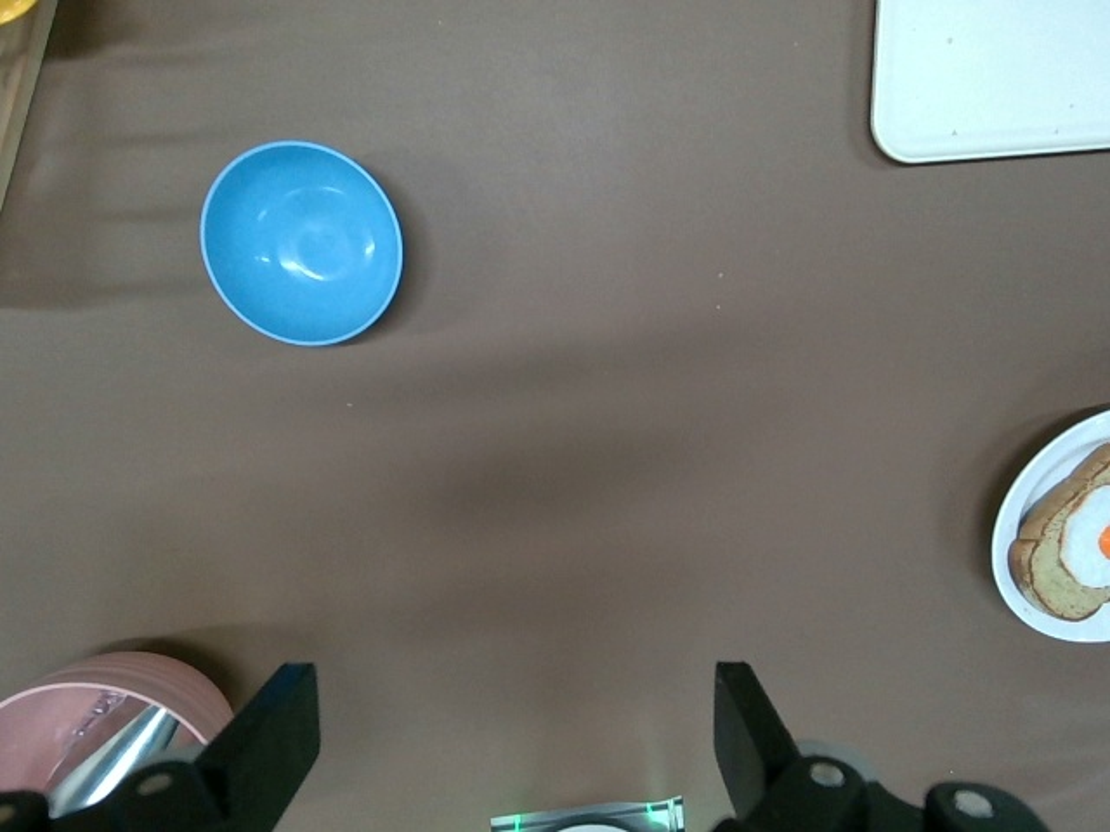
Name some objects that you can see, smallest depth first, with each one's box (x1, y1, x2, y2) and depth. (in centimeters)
1. white tray: [871, 0, 1110, 163]; 48.9 cm
2. blue bowl: [199, 140, 402, 345]; 49.4 cm
3. silver metal utensil: [49, 705, 179, 818]; 55.2 cm
4. bread slice: [1008, 444, 1110, 621]; 56.8 cm
5. pink cup: [0, 652, 232, 792]; 57.1 cm
6. white plate: [992, 411, 1110, 643]; 57.2 cm

